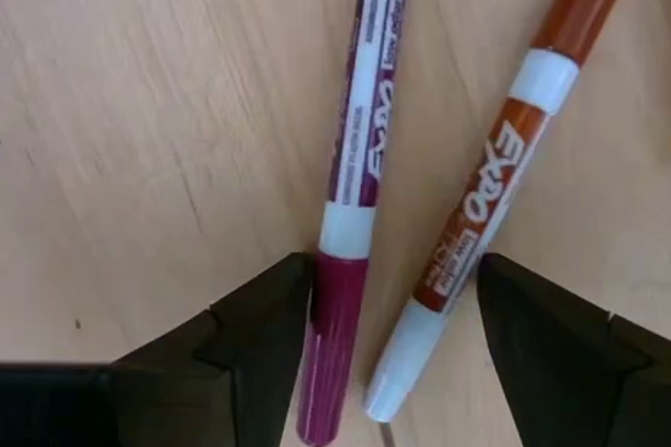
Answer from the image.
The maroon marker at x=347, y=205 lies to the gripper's left.
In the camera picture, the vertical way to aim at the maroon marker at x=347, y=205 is up.
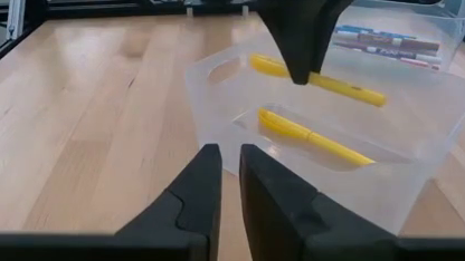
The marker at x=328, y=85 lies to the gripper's right.
